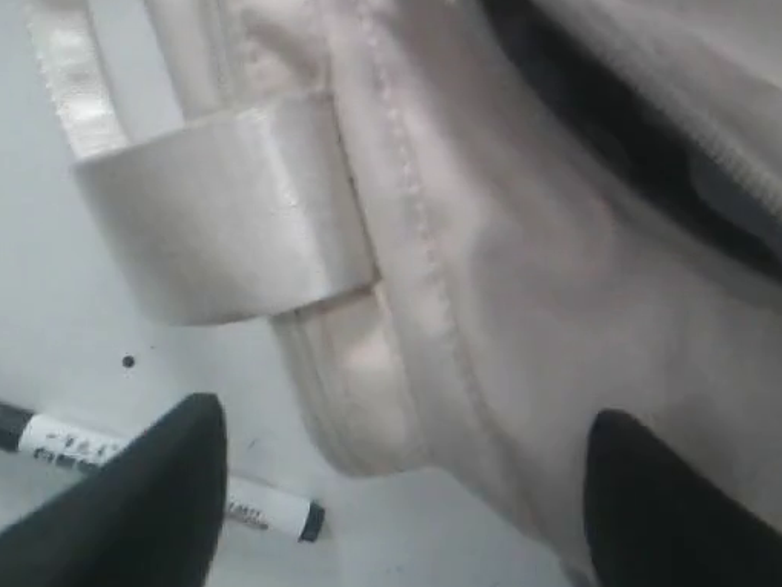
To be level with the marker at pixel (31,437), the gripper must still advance 12.0 centimetres.
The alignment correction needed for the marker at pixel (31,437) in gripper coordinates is 12.0 centimetres left and 7.1 centimetres down.
